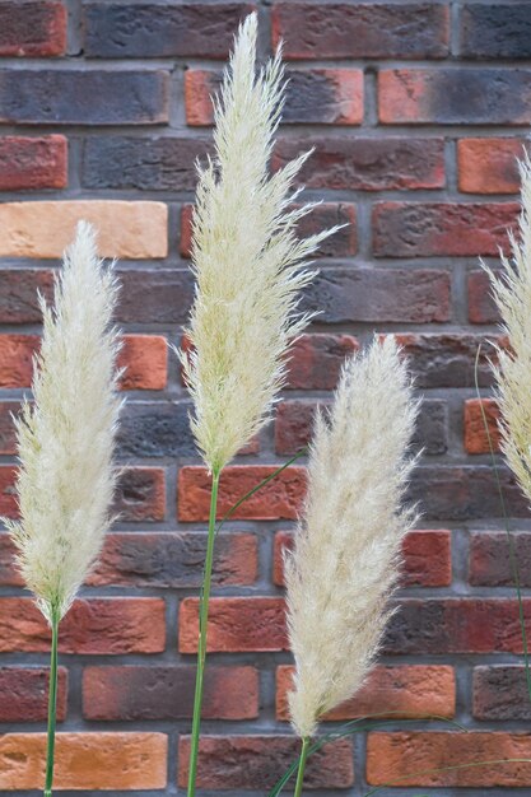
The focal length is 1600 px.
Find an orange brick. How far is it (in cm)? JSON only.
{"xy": [387, 693], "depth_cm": 191.9}
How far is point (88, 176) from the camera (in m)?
1.945
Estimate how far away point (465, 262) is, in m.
1.955
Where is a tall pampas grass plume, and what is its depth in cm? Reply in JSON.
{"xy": [242, 262], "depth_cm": 160.6}
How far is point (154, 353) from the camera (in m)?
1.940
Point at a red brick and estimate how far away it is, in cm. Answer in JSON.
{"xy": [303, 228], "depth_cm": 195.3}
